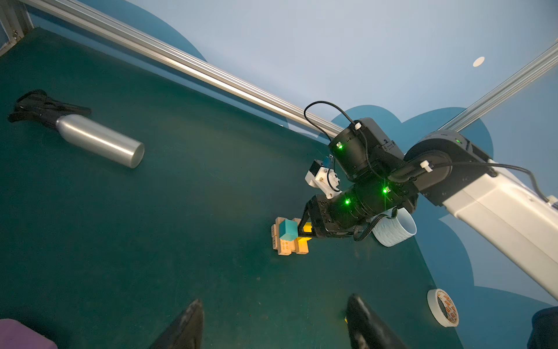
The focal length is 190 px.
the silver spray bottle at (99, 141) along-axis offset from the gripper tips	25.3 cm
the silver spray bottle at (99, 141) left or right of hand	left
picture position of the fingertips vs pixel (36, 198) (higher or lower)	lower
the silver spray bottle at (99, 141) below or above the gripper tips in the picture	above
